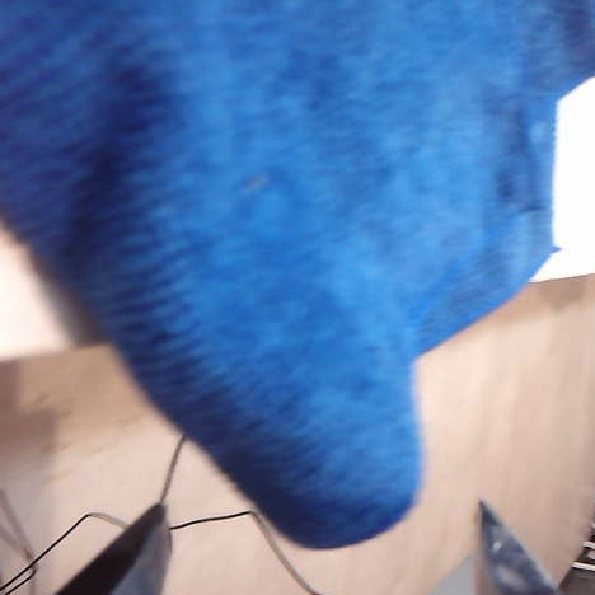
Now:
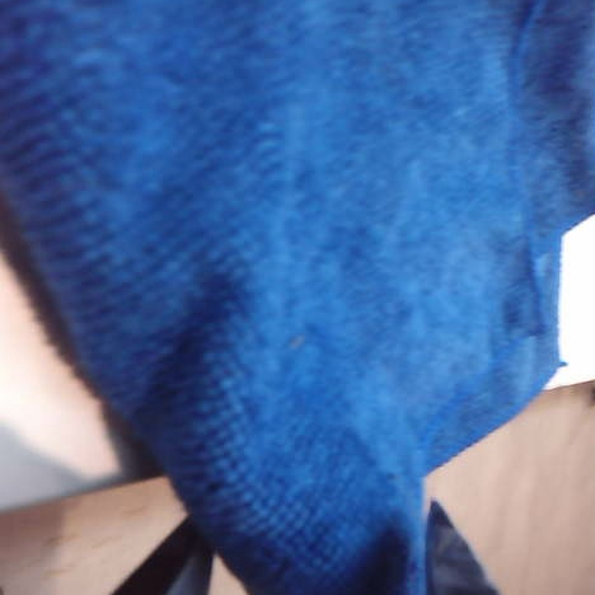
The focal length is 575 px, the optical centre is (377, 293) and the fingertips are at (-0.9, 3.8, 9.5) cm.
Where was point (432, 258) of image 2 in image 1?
[416, 109]
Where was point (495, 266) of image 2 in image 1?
[486, 129]
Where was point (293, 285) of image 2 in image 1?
[249, 114]
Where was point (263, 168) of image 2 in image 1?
out of view
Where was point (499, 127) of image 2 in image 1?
out of view
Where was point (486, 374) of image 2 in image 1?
[478, 252]
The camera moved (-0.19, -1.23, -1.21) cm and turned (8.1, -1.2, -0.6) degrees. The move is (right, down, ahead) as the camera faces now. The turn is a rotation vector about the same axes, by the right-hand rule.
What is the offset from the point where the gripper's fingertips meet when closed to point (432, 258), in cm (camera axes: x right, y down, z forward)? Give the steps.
Same point in image 1: (416, 109)
Lens distortion: small
Corrected for the turn = (416, 109) rotated by (-8.1, 1.2, 0.6) degrees = (428, 196)
Disparity in y = 196 - 258 = -62 px
Pixels from centre = 196 - 293 = -97 px
Depth = (focal length * move down - pixels from centre * move ahead) / disparity = (575 * (-1.23) - (-97) * (-1.21)) / (-62) = (-707.25 - 117.37) / (-62) = -824.62 / (-62) = 13.3 cm
Right of the camera = (x - centre x) * depth / focal length = (432 - 377) * 13.3 / 575 = 1.3 cm
Down from the camera = (y - centre y) * depth / focal length = (258 - 293) * 13.3 / 575 = -0.8 cm
Offset = (right, down, depth) - fingertips = (1.3, -0.8, 13.3) - (-0.9, 3.8, 9.5) = (2.2, -4.6, 3.8) cm
Would closing now pinch that exact spot? no
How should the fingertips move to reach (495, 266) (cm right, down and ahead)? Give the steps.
Same point in image 1: (486, 129)
Lens distortion: small
Corrected for the turn = (486, 129) rotated by (-8.1, 1.2, 0.6) degrees = (496, 215)
Disparity in y = 215 - 266 = -51 px
Pixels from centre = 215 - 293 = -78 px
Depth = (focal length * move down - pixels from centre * move ahead) / disparity = (575 * (-1.23) - (-78) * (-1.21)) / (-51) = (-707.25 - 94.38) / (-51) = -801.63 / (-51) = 15.7 cm
Right of the camera = (x - centre x) * depth / focal length = (495 - 377) * 15.7 / 575 = 3.2 cm
Down from the camera = (y - centre y) * depth / focal length = (266 - 293) * 15.7 / 575 = -0.7 cm
Offset = (right, down, depth) - fingertips = (3.2, -0.7, 15.7) - (-0.9, 3.8, 9.5) = (4.1, -4.5, 6.2) cm
Would closing now pinch that exact spot? no
